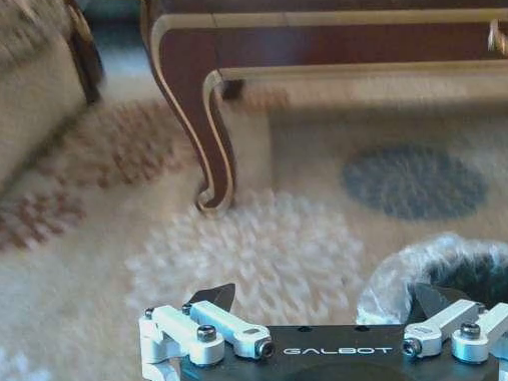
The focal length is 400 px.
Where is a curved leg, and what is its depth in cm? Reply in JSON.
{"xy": [180, 47], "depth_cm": 68.3}
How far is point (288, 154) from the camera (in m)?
1.12
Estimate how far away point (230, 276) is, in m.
0.74
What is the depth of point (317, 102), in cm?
145.4
